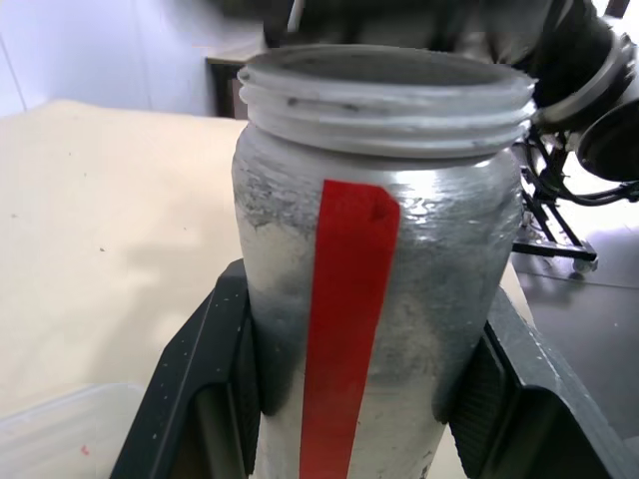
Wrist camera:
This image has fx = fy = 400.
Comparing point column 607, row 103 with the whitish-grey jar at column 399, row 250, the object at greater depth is point column 607, row 103.
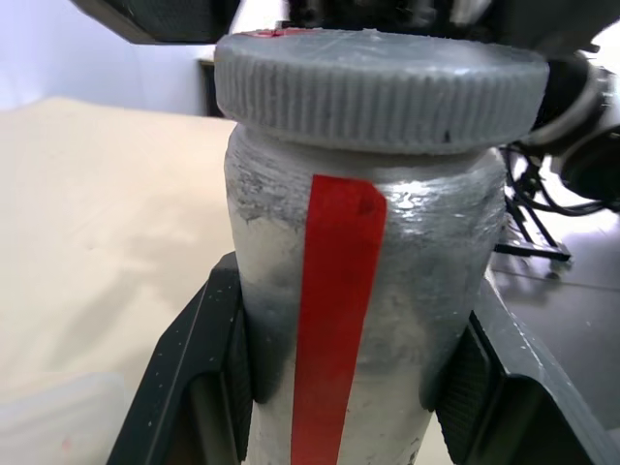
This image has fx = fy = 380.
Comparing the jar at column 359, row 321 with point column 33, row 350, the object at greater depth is point column 33, row 350.
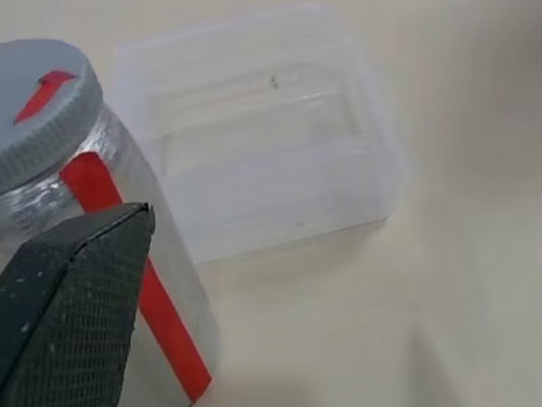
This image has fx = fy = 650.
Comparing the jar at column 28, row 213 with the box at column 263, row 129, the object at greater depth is the box.
